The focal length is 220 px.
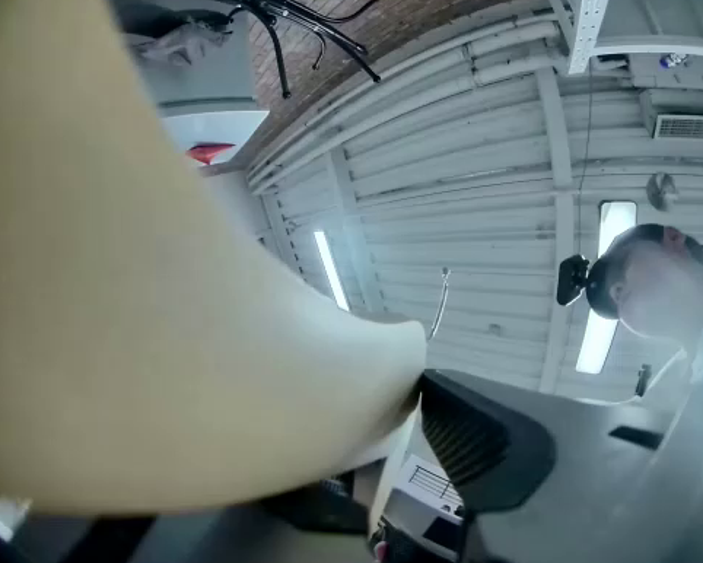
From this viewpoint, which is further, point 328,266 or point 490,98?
point 328,266

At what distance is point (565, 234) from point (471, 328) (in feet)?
4.292

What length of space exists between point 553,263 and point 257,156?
11.733ft

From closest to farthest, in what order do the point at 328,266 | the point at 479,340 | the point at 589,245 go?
the point at 589,245 → the point at 479,340 → the point at 328,266

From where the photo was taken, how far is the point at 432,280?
2.079 metres

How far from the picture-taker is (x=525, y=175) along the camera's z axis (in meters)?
1.103

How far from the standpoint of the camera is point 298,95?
4.731 ft

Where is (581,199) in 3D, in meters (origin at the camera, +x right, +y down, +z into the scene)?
(1.449, -0.511, 0.884)

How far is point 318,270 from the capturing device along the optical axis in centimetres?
355.8

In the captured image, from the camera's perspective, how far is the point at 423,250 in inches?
78.30

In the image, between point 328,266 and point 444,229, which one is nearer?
point 444,229

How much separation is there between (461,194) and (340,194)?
1.217m

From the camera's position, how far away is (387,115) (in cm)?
124.5

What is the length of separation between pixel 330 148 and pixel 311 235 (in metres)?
1.632

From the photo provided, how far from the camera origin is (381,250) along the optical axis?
2376mm

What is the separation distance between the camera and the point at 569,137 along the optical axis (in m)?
0.792

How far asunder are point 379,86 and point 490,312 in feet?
6.773

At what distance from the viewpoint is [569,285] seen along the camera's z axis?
287 millimetres

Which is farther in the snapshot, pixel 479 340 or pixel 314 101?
pixel 479 340

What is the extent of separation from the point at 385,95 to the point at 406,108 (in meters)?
0.211

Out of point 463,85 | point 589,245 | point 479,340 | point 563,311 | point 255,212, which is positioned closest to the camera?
point 463,85

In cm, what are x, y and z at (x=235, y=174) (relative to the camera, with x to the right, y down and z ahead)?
(-182.3, -158.4, 304.4)

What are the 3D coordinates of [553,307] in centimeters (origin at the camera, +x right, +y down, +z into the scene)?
(143.4, 22.0, 118.9)
